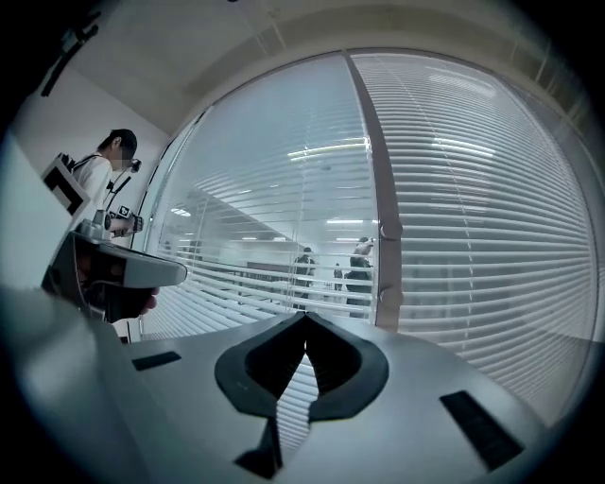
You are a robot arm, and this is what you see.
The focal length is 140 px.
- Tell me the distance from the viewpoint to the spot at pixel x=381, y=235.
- It's roughly 20.6 centimetres from the lens.
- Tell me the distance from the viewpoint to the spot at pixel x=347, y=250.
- It's roughly 23.6 centimetres from the lens.
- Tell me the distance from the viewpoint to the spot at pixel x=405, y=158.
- It's roughly 22.0 centimetres from the lens.
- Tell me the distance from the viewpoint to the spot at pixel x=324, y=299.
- It's roughly 22.8 centimetres from the lens.
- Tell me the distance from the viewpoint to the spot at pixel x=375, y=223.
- It's roughly 22.2 centimetres from the lens.
